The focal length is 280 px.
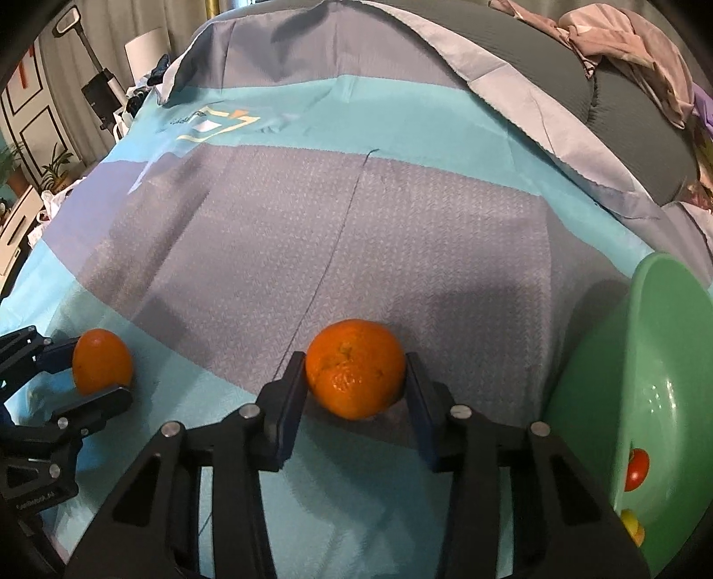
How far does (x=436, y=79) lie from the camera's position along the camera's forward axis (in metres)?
0.272

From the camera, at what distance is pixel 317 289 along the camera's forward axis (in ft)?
0.488

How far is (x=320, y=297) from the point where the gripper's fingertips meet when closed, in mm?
43

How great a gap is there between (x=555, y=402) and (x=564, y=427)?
0.019 m

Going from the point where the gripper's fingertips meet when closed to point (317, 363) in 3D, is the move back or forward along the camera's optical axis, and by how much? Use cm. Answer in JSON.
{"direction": "back", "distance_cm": 2.7}

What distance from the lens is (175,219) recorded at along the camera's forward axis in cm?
17.2

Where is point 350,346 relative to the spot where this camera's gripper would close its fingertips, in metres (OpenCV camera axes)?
(-0.004, -0.016, -0.028)

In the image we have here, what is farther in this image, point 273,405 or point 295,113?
point 295,113

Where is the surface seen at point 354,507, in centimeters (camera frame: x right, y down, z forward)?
(-0.1, 9.4, 9.1)

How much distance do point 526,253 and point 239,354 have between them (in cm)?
16.6

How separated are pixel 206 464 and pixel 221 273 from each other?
12.1cm

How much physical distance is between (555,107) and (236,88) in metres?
0.505

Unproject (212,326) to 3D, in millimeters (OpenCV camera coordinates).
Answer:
(-84, 20, 140)

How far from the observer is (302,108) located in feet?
0.935

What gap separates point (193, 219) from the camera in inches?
7.06

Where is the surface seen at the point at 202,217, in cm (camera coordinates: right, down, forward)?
(-11.9, -5.7, 17.9)

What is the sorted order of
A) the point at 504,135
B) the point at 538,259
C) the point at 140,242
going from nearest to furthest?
the point at 538,259 < the point at 140,242 < the point at 504,135

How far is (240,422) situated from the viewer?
0.230 ft

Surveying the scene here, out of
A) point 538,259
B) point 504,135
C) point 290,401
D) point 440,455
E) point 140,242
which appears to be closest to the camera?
point 440,455

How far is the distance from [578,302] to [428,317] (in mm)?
100

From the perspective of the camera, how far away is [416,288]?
0.462 feet

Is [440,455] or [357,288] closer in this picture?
[440,455]

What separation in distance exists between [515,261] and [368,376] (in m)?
0.101

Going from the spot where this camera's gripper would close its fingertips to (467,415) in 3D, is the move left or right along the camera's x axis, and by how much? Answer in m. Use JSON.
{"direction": "right", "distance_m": 0.033}

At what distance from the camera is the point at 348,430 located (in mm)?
112

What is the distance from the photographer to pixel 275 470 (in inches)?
2.53

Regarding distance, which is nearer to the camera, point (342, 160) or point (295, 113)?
point (342, 160)
